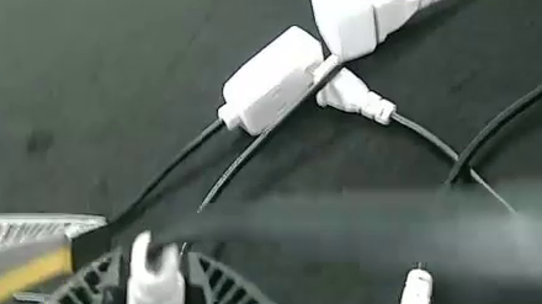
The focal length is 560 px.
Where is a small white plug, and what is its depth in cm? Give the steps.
Pixel: (345, 92)
Endpoints: (326, 85), (395, 105)
Span in pixels = sqrt((395 - 326)^2 + (105 - 85)^2) = 72 px
Real span ≈ 3.1 cm
Depth = focal length * real span / span in pixels = 560 * 3.1 / 72 = 24.1 cm
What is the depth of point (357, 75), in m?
0.274
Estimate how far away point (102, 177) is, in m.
0.304
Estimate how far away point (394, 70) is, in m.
0.267
